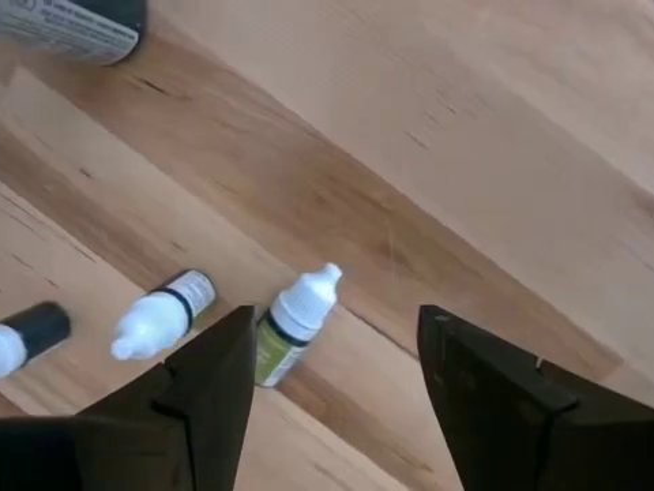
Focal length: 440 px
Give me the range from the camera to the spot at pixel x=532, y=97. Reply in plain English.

In this image, the depth of the spot at pixel x=532, y=97 is roughly 134mm.

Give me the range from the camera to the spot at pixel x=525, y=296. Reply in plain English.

In this image, the depth of the spot at pixel x=525, y=296 is roughly 148mm.

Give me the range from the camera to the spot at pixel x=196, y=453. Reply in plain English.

In this image, the depth of the spot at pixel x=196, y=453 is roughly 62mm.

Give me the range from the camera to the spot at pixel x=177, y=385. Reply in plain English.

In this image, the depth of the spot at pixel x=177, y=385 is roughly 65mm.

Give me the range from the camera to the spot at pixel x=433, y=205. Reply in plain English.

In this image, the depth of the spot at pixel x=433, y=205 is roughly 145mm.

